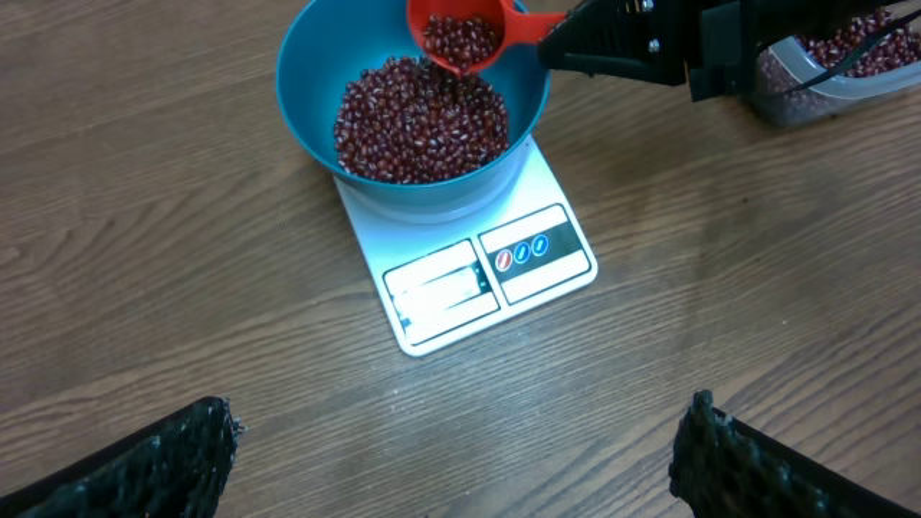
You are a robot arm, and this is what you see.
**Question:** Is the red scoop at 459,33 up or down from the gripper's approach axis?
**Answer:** up

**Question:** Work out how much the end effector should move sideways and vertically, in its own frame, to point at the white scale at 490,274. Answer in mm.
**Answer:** 20 to the right, then 82 down

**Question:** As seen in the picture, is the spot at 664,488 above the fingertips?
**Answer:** no

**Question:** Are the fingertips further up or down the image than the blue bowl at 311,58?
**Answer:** down

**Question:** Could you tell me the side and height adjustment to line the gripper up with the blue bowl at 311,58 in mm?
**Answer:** 98 to the left, then 57 up

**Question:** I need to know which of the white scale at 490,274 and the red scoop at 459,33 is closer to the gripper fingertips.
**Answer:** white scale

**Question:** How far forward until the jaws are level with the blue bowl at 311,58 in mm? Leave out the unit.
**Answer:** 262

